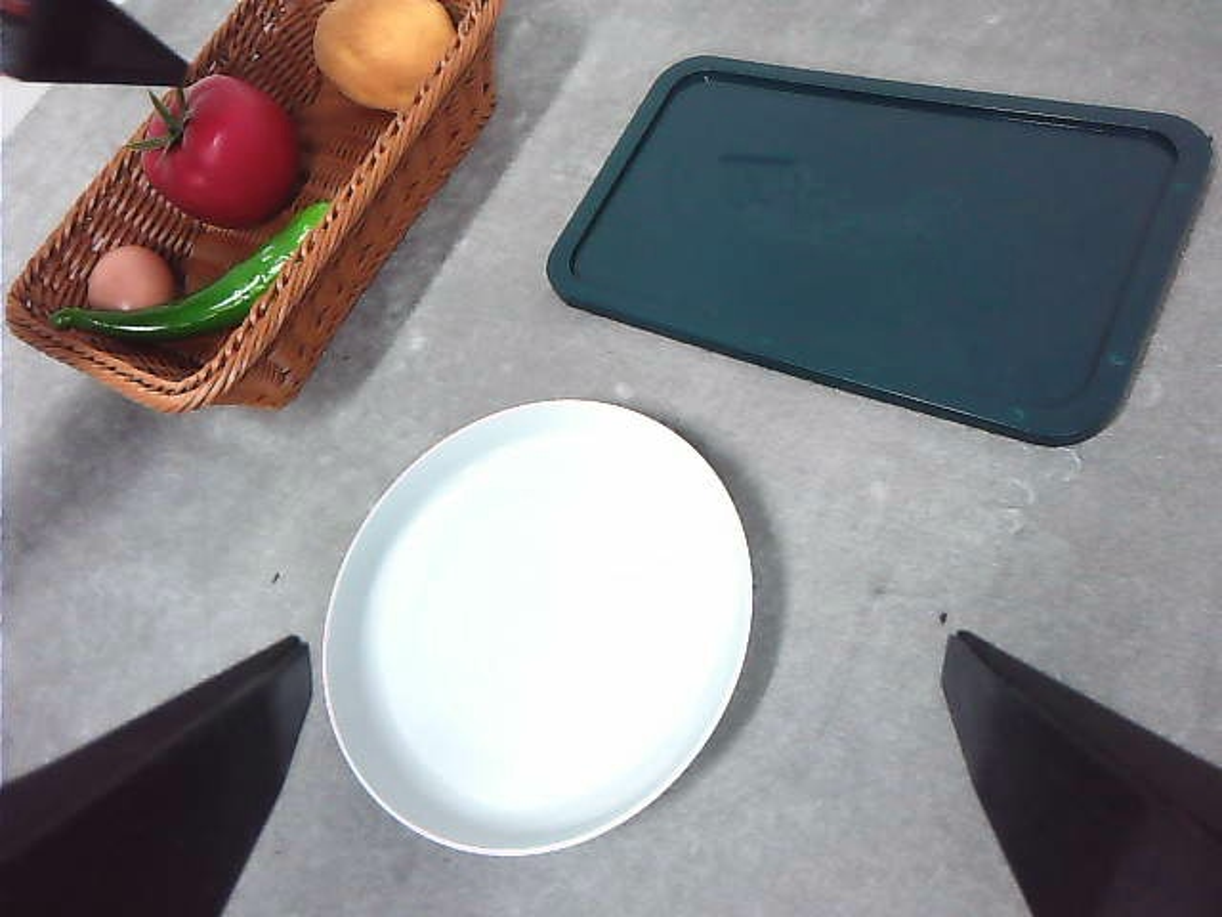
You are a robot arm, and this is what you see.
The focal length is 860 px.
From the lens, the red tomato is about 18.6 inches away.
Between the green pepper and the white plate, the nearer to the camera turns out to be the white plate.
Weighing the dark green tray against the wicker basket for camera distance, the nearer is the dark green tray.
The longest measurement of the dark green tray is around 10.5 inches.
